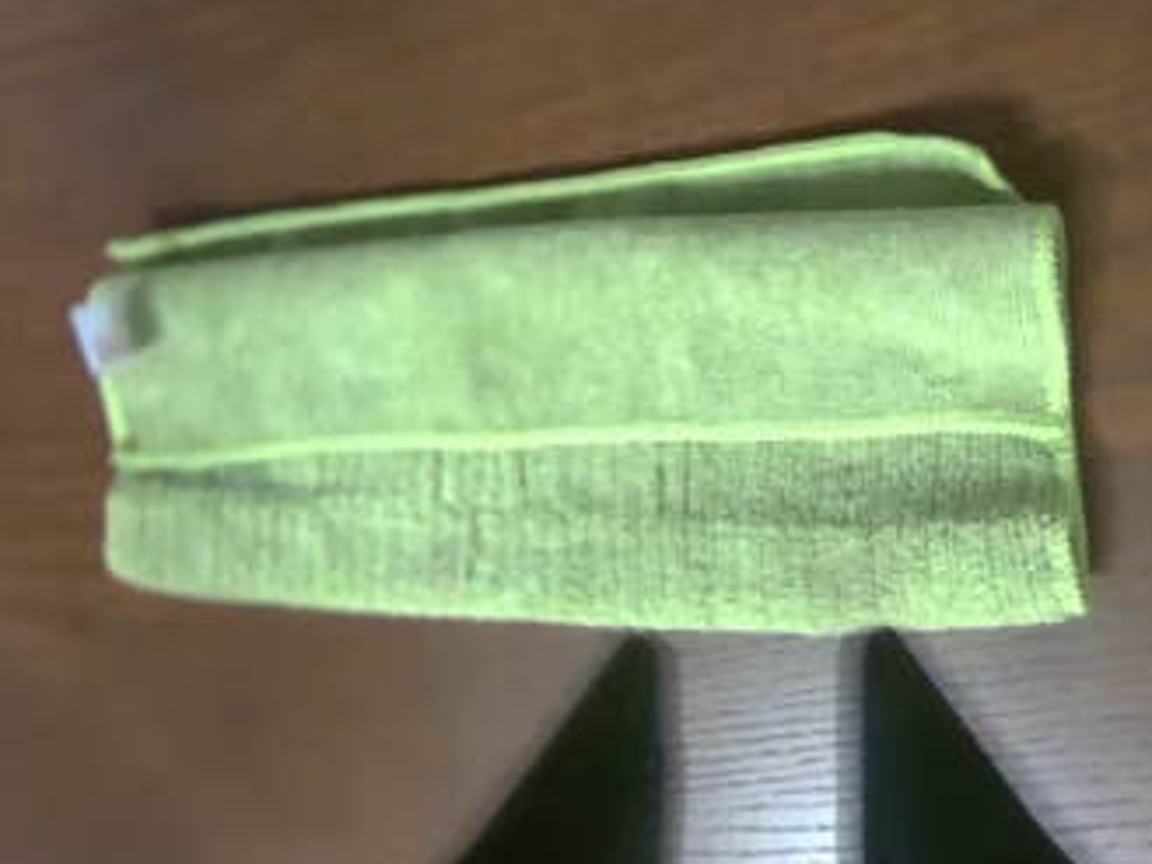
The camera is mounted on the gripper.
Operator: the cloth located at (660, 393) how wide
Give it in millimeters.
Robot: roughly 124 mm
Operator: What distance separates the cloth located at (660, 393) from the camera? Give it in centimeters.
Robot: roughly 30.1 cm
